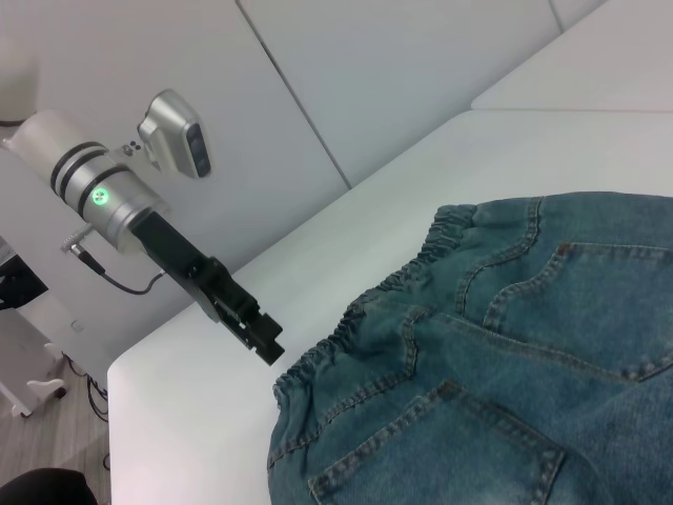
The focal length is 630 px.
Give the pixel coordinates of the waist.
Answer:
[358,337]

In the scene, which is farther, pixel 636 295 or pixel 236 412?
pixel 236 412

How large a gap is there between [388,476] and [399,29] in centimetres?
64.8

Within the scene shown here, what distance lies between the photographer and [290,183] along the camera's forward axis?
886 mm

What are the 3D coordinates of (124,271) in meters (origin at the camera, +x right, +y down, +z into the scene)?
(-0.287, 0.023, 0.841)

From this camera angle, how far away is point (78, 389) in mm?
2702

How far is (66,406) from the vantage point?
8.566 feet

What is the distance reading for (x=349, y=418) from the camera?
1.485 ft

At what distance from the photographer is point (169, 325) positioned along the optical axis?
0.835 m

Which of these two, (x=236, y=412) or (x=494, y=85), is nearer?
(x=236, y=412)

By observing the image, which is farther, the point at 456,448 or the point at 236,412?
the point at 236,412

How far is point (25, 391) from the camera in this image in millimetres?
2791

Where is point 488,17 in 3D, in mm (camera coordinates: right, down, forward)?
(203, -332, 900)

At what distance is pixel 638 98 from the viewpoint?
0.641 m

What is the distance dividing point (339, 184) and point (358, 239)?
19.7 cm

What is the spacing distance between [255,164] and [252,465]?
0.476m

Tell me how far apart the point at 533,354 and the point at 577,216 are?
5.76 inches

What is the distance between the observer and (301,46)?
2.719 ft
